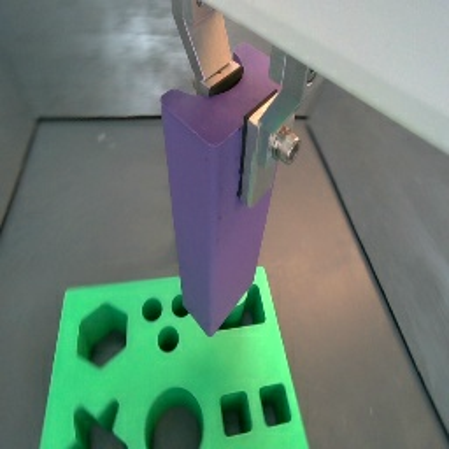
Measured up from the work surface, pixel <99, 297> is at 49 mm.
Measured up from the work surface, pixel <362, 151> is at 50 mm.
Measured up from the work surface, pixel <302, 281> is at 0 mm.
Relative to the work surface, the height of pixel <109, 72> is 58 mm.
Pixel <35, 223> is 0 mm above the work surface.
